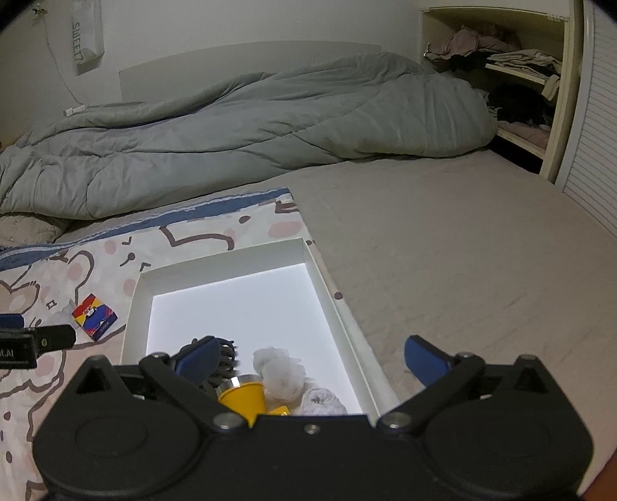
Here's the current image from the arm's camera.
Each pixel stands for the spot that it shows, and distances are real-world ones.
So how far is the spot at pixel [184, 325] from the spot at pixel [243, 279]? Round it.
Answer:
about 12 centimeters
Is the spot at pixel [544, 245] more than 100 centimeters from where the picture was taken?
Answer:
no
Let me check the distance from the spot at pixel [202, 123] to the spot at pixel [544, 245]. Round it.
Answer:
about 95 centimeters
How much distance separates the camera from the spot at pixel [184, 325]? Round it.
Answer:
about 38 centimeters
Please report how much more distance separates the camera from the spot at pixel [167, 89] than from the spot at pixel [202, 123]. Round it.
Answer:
about 20 centimeters
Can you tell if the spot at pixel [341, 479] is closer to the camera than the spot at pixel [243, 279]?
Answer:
yes
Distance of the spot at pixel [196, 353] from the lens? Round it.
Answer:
about 11 centimeters
